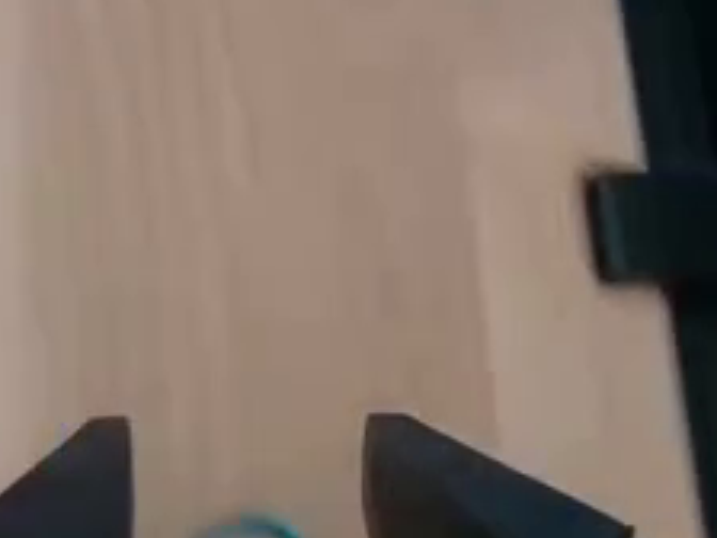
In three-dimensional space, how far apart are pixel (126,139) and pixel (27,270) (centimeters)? about 3.4 cm
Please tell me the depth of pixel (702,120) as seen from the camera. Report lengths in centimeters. about 26.1 cm
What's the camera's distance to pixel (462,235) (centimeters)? about 22.5 cm
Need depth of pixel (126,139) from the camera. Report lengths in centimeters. about 19.9 cm
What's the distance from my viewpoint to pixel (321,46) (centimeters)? about 22.4 cm
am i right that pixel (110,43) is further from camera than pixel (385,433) yes
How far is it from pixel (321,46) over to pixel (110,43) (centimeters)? about 4.6 cm
